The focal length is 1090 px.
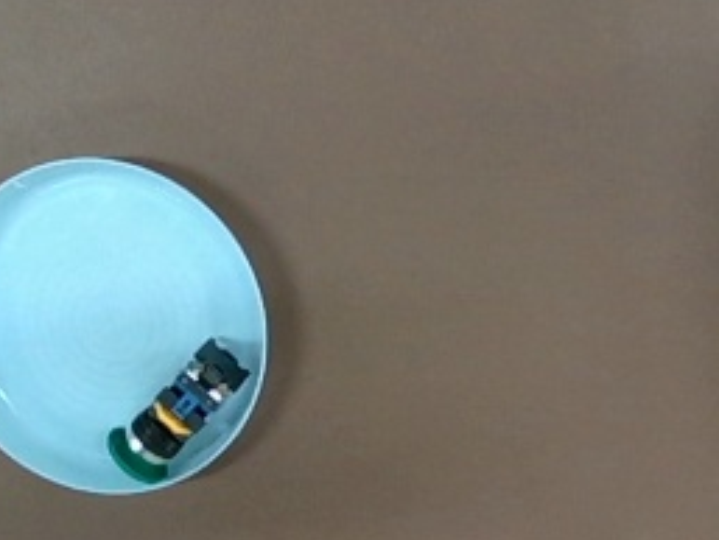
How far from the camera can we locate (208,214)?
567 mm

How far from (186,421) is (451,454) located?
0.14 meters

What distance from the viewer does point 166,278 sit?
593 mm

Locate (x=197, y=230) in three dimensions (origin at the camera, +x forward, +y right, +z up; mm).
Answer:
(583, -86, 20)

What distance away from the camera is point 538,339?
566 millimetres

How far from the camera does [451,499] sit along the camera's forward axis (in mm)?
589

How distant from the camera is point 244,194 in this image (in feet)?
1.90

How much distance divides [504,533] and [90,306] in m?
0.26

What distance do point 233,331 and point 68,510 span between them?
151mm

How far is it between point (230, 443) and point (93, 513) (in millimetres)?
95

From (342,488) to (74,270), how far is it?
190 mm

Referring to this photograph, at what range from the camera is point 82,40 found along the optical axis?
22.92 inches

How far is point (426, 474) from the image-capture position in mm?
589

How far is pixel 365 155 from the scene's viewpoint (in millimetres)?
566

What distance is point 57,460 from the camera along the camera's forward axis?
61.4 cm

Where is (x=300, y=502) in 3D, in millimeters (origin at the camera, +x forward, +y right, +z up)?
(604, -32, -130)

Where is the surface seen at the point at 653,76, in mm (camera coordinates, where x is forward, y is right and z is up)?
(534, 146, 96)

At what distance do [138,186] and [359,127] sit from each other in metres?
0.12
